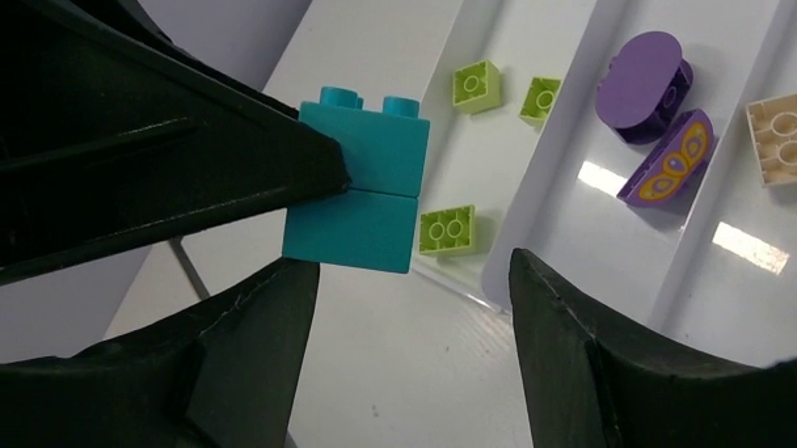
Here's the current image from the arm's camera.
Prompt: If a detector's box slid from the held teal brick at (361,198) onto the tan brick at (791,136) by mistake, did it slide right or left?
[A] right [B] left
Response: A

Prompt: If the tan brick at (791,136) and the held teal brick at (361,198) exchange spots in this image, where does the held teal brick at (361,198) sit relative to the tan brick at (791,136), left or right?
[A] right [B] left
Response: A

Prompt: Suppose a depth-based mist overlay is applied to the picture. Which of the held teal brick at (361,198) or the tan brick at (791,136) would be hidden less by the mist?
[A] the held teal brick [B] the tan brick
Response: A

